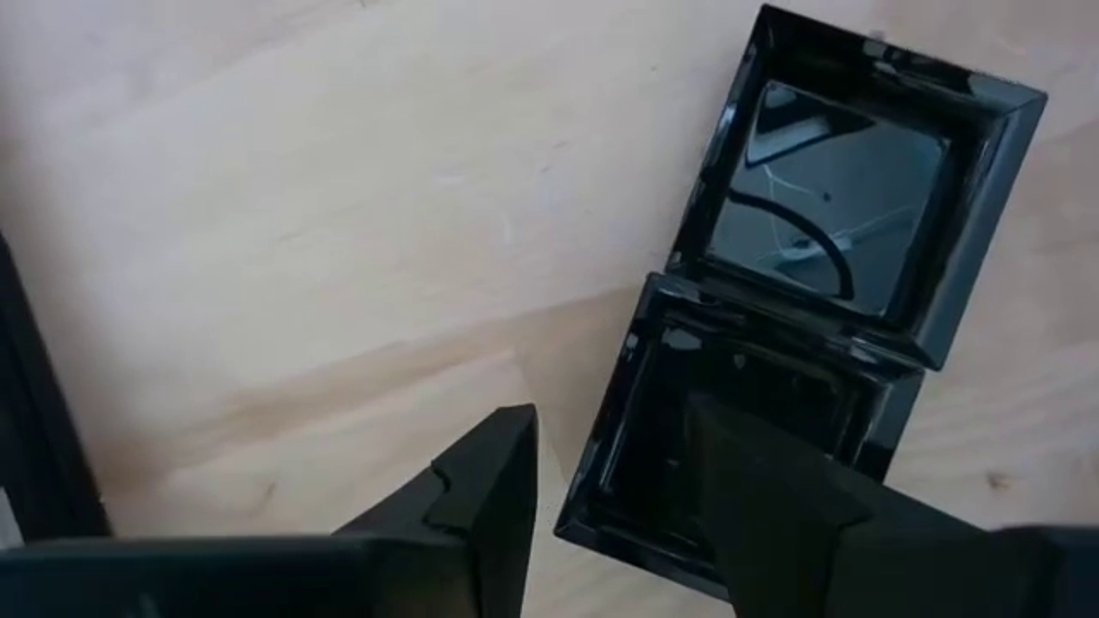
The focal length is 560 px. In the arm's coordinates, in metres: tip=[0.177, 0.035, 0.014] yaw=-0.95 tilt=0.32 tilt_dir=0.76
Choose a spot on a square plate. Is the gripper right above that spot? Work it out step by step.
Square plate: at (661, 412)
Going straight down, the gripper lands at: (602, 394)
Error right in the picture ≈ 0.015 m
Error up in the picture ≈ -0.005 m
Picture right, in the arm's axes = (cos(yaw), sin(yaw)) = (cos(-0.95), sin(-0.95)) = (0.582, -0.813)
Picture up, in the arm's axes = (-sin(yaw), cos(yaw)) = (0.813, 0.582)
Move = error right * picture right + error up * picture up = 0.015 * (0.582, -0.813) + (-0.005) * (0.813, 0.582) = (0.005, -0.015) m
Goal = tip + move = (0.177, 0.035) + (0.005, -0.015) = (0.182, 0.020) m
Distance to move = sqrt(0.005^2 + (-0.015)^2) = 0.016 m
Lined up (within 0.02 m)? 0.016 < 0.02, so yes
